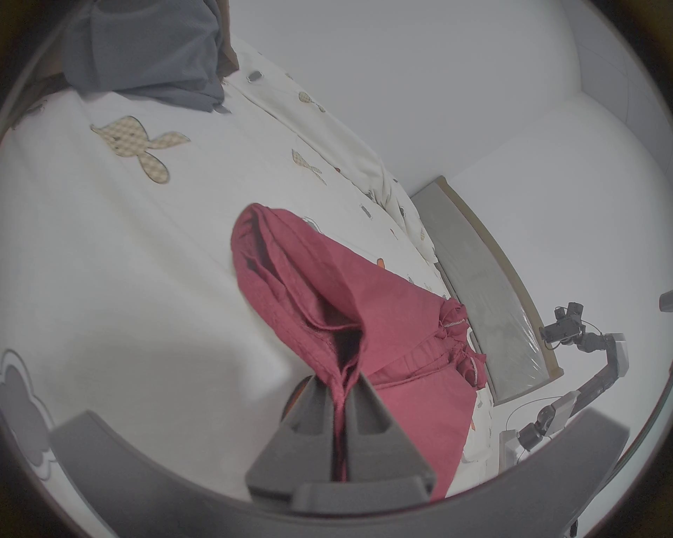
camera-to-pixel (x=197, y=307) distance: 72 millimetres
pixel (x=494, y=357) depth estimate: 716 millimetres
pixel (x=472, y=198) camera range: 1112 millimetres
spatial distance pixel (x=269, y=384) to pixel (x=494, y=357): 1152 millimetres
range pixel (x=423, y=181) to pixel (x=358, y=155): 1038 millimetres
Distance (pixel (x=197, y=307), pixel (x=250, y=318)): 27 millimetres
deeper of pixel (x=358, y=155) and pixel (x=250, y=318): pixel (x=358, y=155)
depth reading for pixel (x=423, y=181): 1223 millimetres
